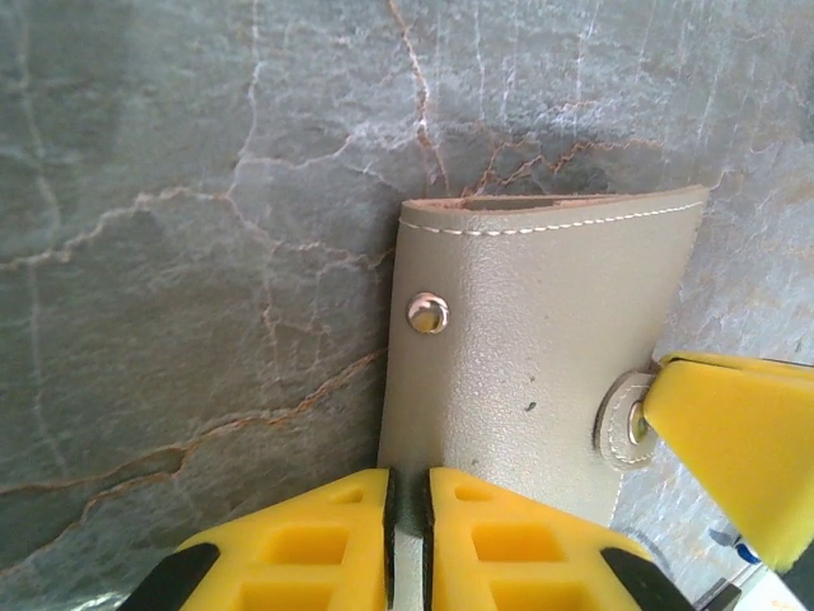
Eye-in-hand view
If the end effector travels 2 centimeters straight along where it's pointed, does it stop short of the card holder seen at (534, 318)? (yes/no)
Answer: no
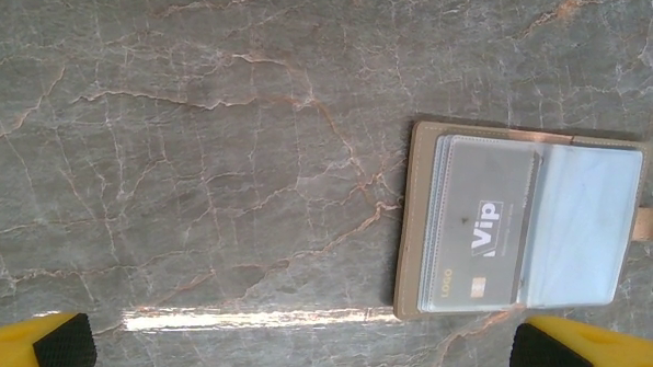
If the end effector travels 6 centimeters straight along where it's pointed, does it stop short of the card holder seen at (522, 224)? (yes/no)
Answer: yes
